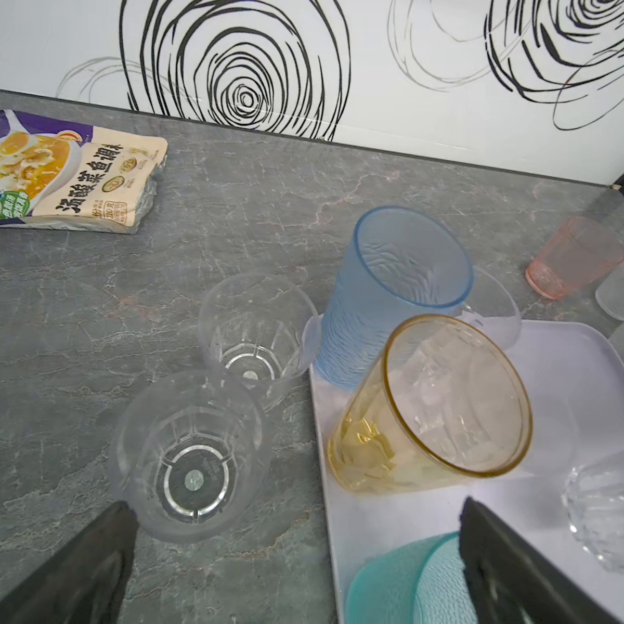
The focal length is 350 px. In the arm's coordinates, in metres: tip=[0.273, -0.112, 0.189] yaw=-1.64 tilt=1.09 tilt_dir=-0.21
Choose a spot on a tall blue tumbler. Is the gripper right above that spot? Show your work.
Tall blue tumbler: at (407, 241)
Spot straight below the gripper: (234, 548)
Gap right in the image: about 0.098 m
Gap up in the image: about 0.176 m
Image right, in the arm's axes = (cos(yaw), sin(yaw)) = (cos(-1.64), sin(-1.64)) = (-0.069, -0.998)
Image up, in the arm's axes = (-sin(yaw), cos(yaw)) = (0.998, -0.069)
Move = gap right * image right + gap up * image up = 0.098 * (-0.069, -0.998) + 0.176 * (0.998, -0.069) = (0.169, -0.110) m
Target = tip + move = (0.273, -0.112) + (0.169, -0.110) = (0.442, -0.222) m
Length of the move = sqrt(0.169^2 + (-0.110)^2) = 0.202 m
Lined up (within 0.02 m)? 0.202 >= 0.02, so no
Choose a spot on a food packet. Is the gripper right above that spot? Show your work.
Food packet: at (5, 167)
Spot straight below the gripper: (234, 548)
Gap right in the image: about -0.256 m
Gap up in the image: about 0.299 m
Image right, in the arm's axes = (cos(yaw), sin(yaw)) = (cos(-1.64), sin(-1.64)) = (-0.069, -0.998)
Image up, in the arm's axes = (-sin(yaw), cos(yaw)) = (0.998, -0.069)
Move = gap right * image right + gap up * image up = -0.256 * (-0.069, -0.998) + 0.299 * (0.998, -0.069) = (0.316, 0.235) m
Target = tip + move = (0.273, -0.112) + (0.316, 0.235) = (0.589, 0.123) m
Length of the move = sqrt(0.316^2 + 0.235^2) = 0.394 m
Lined up (within 0.02 m)? 0.394 >= 0.02, so no
